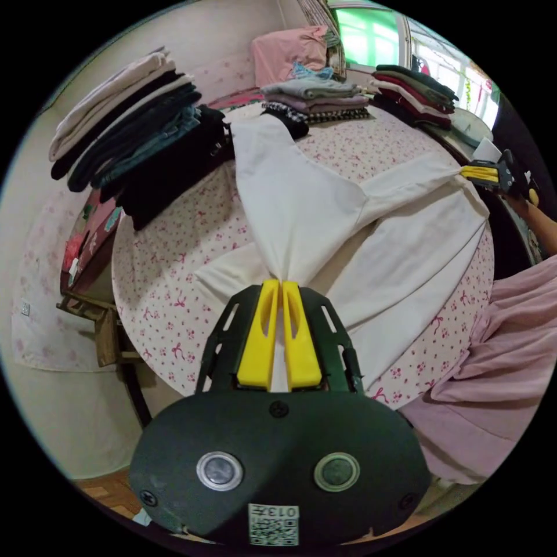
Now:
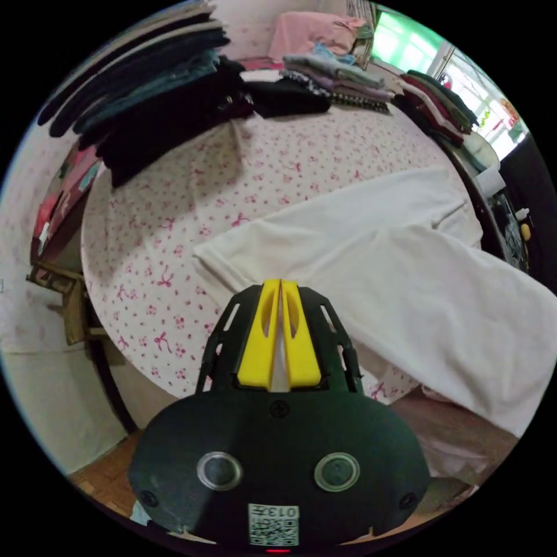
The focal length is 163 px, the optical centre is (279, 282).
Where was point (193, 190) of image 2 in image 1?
[198, 229]
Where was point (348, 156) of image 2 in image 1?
[329, 173]
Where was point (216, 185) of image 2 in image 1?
[215, 222]
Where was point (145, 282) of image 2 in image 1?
[165, 305]
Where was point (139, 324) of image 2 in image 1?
[160, 337]
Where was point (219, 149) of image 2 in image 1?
[216, 192]
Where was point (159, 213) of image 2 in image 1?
[173, 250]
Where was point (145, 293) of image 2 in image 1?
[165, 313]
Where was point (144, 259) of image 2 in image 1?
[164, 286]
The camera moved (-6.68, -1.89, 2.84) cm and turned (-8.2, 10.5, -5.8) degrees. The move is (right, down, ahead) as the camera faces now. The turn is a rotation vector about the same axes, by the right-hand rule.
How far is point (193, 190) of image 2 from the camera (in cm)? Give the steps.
Match in image 1: (198, 229)
Lens distortion: too large to triangulate
Estimated depth ≈ 24.2 cm
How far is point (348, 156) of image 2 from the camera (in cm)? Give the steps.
Match in image 1: (329, 173)
Lens distortion: too large to triangulate
Estimated depth ≈ 27.1 cm
